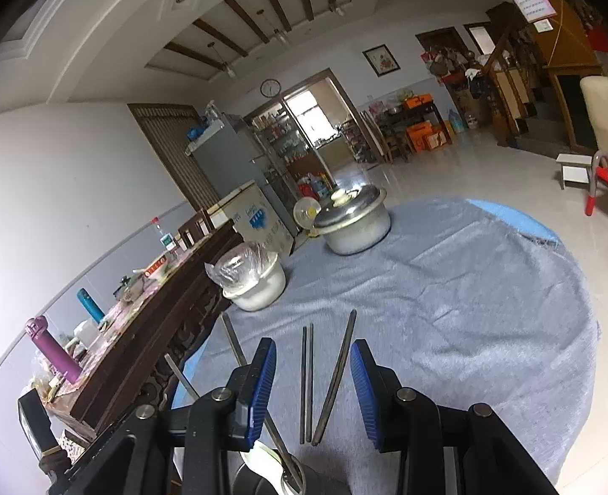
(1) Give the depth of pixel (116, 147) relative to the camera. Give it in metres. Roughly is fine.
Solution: 1.88
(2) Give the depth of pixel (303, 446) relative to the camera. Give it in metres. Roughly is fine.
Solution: 0.26
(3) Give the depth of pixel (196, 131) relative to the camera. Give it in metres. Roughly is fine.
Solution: 2.82
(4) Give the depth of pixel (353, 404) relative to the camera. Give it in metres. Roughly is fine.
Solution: 0.29
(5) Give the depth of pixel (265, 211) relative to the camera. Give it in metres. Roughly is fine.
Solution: 2.69
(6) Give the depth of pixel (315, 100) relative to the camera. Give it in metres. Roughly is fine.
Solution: 4.40
